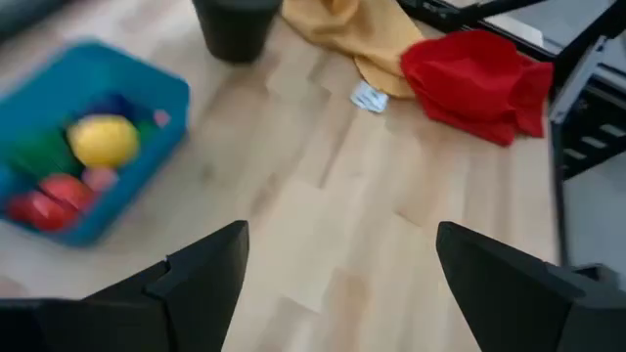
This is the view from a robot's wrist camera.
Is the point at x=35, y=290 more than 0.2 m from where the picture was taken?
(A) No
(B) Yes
(B) Yes
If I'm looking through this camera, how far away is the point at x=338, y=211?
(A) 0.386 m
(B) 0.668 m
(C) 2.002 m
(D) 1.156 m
(A) 0.386 m
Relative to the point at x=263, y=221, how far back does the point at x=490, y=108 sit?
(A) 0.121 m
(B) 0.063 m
(A) 0.121 m
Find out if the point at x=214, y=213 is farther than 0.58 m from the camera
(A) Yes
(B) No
(B) No
